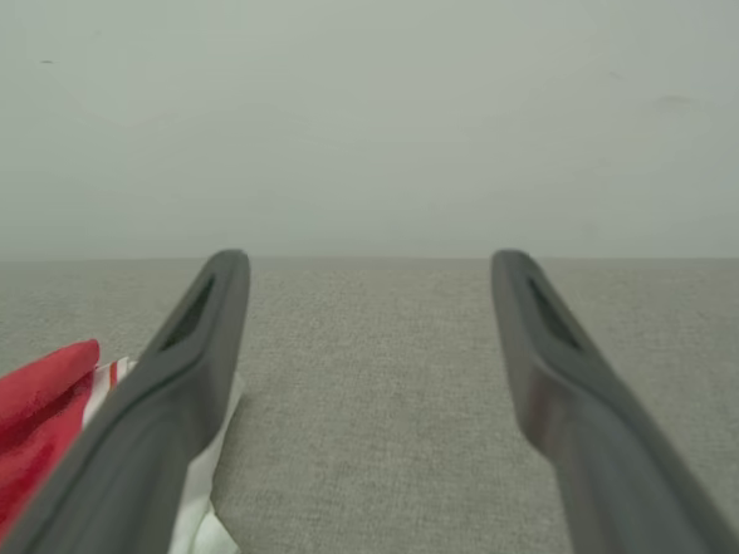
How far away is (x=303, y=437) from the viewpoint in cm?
30.7

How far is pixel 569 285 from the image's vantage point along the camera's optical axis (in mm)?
416

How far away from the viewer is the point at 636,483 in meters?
0.069

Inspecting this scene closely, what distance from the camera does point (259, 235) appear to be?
0.728m

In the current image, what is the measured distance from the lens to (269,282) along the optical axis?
1.538 feet

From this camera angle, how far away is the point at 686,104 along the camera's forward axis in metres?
0.562

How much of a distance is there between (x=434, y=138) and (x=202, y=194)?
0.923 feet

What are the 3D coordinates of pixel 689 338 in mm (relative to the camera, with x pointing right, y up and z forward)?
(181, -34, 349)

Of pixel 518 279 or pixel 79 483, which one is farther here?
pixel 518 279

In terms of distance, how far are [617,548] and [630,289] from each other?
372 millimetres

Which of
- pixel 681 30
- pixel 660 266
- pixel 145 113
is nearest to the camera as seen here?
pixel 660 266

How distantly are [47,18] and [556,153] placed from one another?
0.567m

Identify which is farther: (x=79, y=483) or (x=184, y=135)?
(x=184, y=135)

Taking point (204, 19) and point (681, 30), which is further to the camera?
point (204, 19)

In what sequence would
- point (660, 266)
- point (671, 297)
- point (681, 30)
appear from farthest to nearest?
1. point (681, 30)
2. point (660, 266)
3. point (671, 297)

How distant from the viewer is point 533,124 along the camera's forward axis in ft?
1.971

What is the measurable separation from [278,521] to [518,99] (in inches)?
18.33

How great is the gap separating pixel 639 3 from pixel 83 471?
0.596 meters

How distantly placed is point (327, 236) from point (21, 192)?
406mm

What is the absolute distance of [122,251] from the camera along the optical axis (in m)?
0.784

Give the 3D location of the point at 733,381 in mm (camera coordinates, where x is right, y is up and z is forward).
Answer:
(185, -53, 314)

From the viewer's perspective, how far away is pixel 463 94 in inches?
23.59

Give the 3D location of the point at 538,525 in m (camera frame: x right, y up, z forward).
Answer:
(0.067, -0.099, 0.251)
